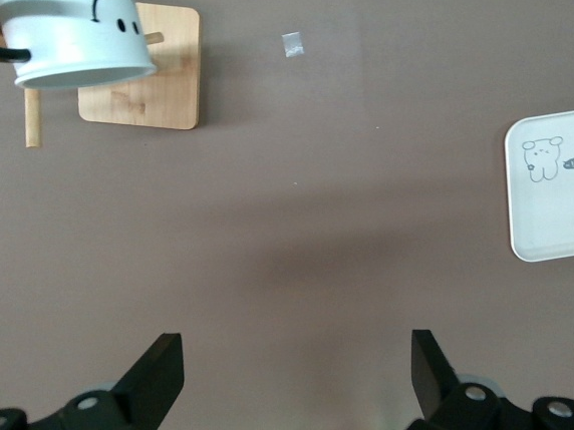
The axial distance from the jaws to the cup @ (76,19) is 0.10 metres.
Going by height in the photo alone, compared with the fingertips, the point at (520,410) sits lower.
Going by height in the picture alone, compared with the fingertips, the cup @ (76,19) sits higher.
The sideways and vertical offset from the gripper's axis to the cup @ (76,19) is 0.15 metres to the left and 0.17 metres up.
